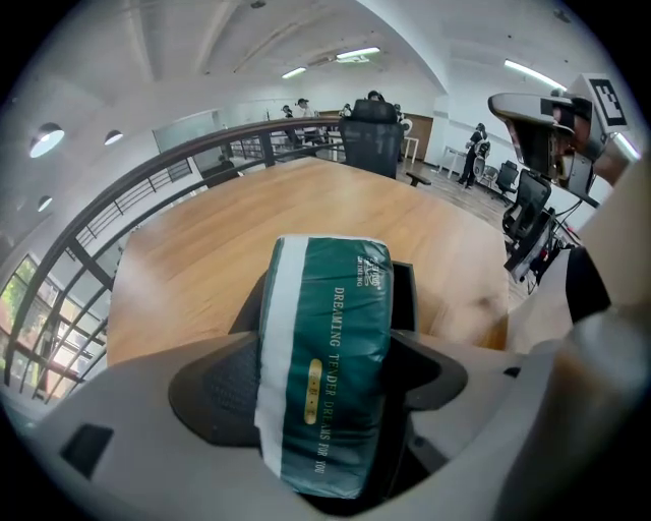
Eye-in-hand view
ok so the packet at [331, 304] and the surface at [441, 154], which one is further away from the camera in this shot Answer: the surface at [441, 154]
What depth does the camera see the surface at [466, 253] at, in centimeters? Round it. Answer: 28 cm
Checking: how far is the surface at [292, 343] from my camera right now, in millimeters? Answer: 87 mm
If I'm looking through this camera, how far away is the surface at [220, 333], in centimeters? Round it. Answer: 18 cm
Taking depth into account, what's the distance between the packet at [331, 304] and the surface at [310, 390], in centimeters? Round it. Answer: 6 cm
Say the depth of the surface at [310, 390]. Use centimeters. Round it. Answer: 8 cm
